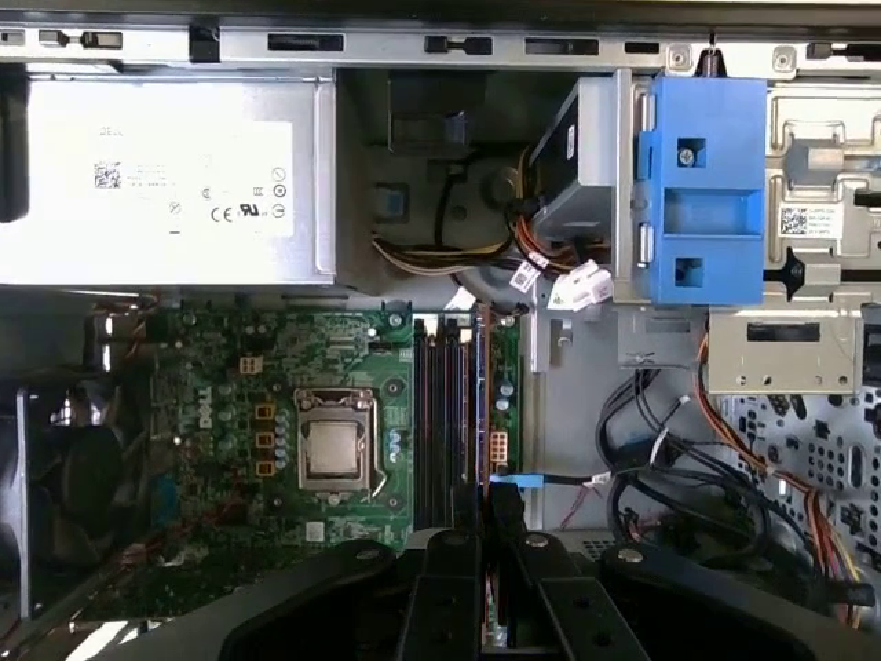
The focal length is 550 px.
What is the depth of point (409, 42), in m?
0.194
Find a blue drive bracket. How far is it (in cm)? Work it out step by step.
Location: (702, 154)
Endpoints: (699, 303), (702, 79)
Apparent size = √((702 - 699)² + (303 - 79)²) = 224 px
True size ≈ 8.1 cm
Depth = focal length × true size / apparent size = 550 × 8.1 / 224 = 19.9 cm
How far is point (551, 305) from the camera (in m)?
0.255
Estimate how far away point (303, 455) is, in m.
0.345
